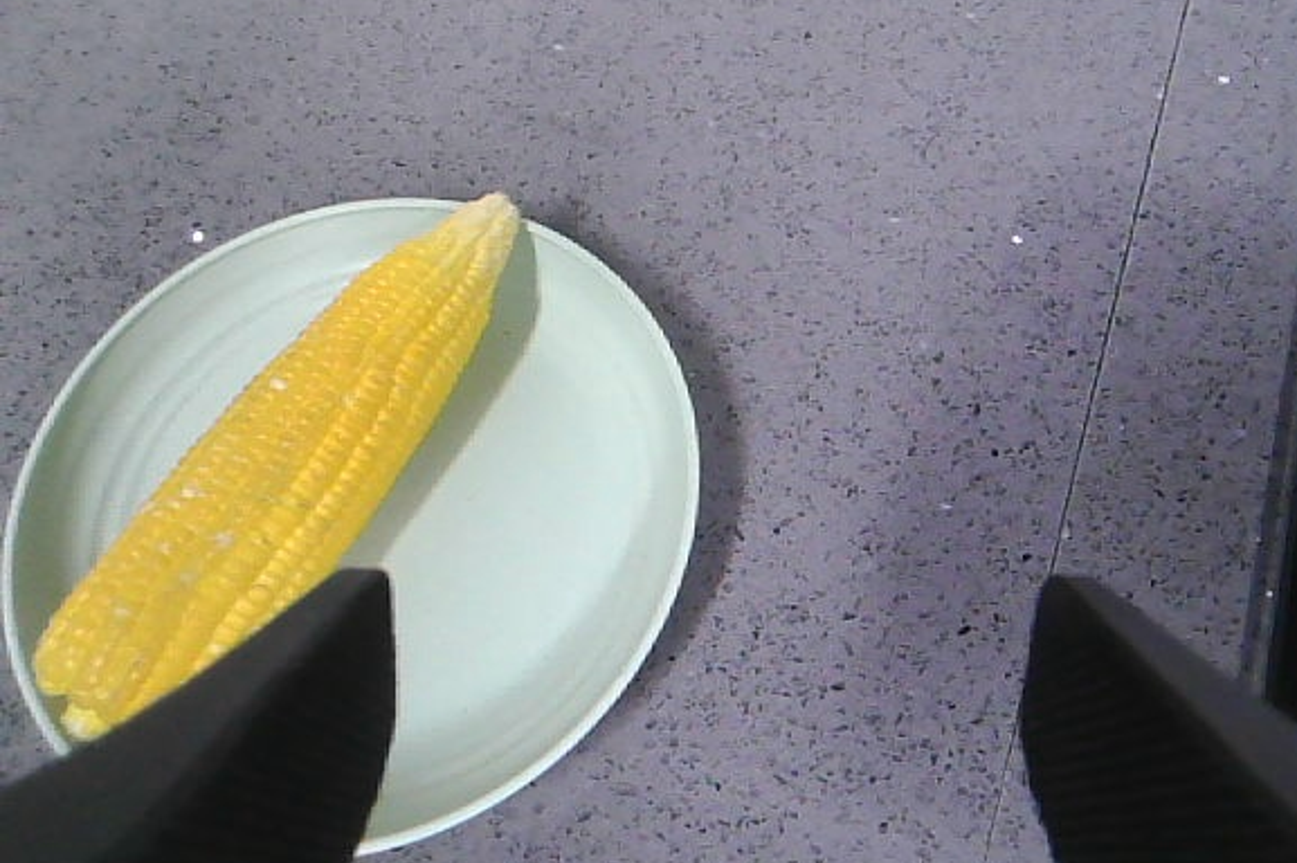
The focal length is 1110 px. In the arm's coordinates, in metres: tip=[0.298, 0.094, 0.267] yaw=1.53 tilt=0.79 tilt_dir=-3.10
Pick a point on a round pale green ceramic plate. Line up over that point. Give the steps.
Round pale green ceramic plate: at (531, 536)
Spot straight below the gripper: (759, 785)
Offset right in the picture ≈ -0.067 m
Offset up in the picture ≈ 0.069 m
Picture right, in the arm's axes = (cos(yaw), sin(yaw)) = (cos(1.53), sin(1.53)) = (0.041, 0.999)
Picture up, in the arm's axes = (-sin(yaw), cos(yaw)) = (-0.999, 0.041)
Move = offset right × picture right + offset up × picture up = -0.067 × (0.041, 0.999) + 0.069 × (-0.999, 0.041) = (-0.072, -0.064) m
Target = tip + move = (0.298, 0.094) + (-0.072, -0.064) = (0.226, 0.030) m
Length of the move = √((-0.072)² + (-0.064)²) = 0.096 m
Already lined up (within 0.02 m)? 0.096 ≥ 0.02, so no
